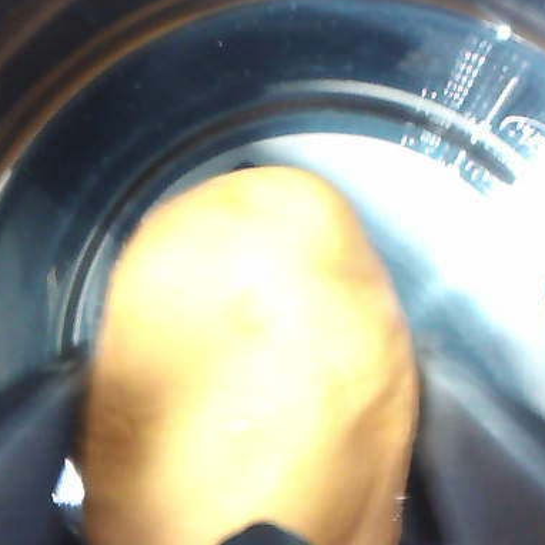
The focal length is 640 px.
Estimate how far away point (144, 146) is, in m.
0.166
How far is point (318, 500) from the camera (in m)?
0.090
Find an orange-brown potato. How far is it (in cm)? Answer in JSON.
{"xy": [248, 365], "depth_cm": 9.5}
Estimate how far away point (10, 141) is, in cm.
14.2
